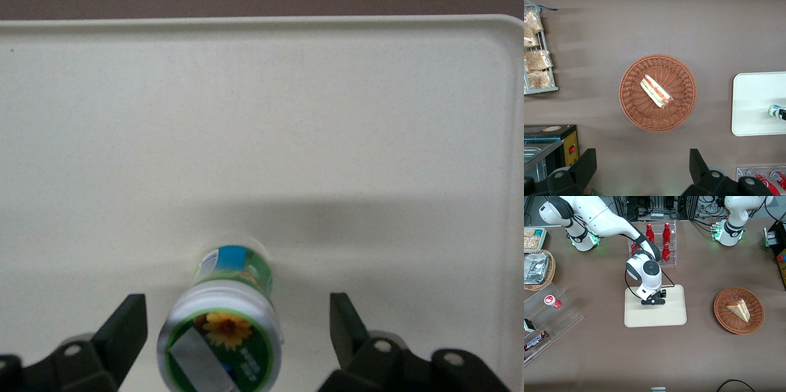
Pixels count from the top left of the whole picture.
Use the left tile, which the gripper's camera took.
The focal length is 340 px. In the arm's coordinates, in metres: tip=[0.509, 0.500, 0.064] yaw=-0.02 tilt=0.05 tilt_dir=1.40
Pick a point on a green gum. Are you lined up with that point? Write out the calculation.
Green gum: pixel (226, 331)
Going straight down, the gripper lands at: (239, 298)
Error right in the picture ≈ -0.006 m
Error up in the picture ≈ -0.011 m
Picture right, in the arm's axes = (cos(yaw), sin(yaw)) = (cos(-0.02), sin(-0.02)) = (1.000, -0.020)
Picture up, in the arm's axes = (-sin(yaw), cos(yaw)) = (0.020, 1.000)
Move = error right × picture right + error up × picture up = -0.006 × (1.000, -0.020) + (-0.011) × (0.020, 1.000) = (-0.006, -0.011) m
Goal = tip + move = (0.509, 0.500) + (-0.006, -0.011) = (0.503, 0.489) m
Distance to move = √((-0.006)² + (-0.011)²) = 0.013 m
Lined up (within 0.02 m)? 0.013 < 0.02, so yes
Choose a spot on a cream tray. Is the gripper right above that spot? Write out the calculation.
Cream tray: pixel (240, 104)
Going straight down, the gripper lands at: (239, 298)
Error right in the picture ≈ -0.002 m
Error up in the picture ≈ 0.098 m
Picture right, in the arm's axes = (cos(yaw), sin(yaw)) = (cos(-0.02), sin(-0.02)) = (1.000, -0.020)
Picture up, in the arm's axes = (-sin(yaw), cos(yaw)) = (0.020, 1.000)
Move = error right × picture right + error up × picture up = -0.002 × (1.000, -0.020) + 0.098 × (0.020, 1.000) = (0.000, 0.098) m
Goal = tip + move = (0.509, 0.500) + (0.000, 0.098) = (0.509, 0.598) m
Distance to move = √(0.000² + 0.098²) = 0.098 m
Lined up (within 0.02 m)? 0.098 ≥ 0.02, so no
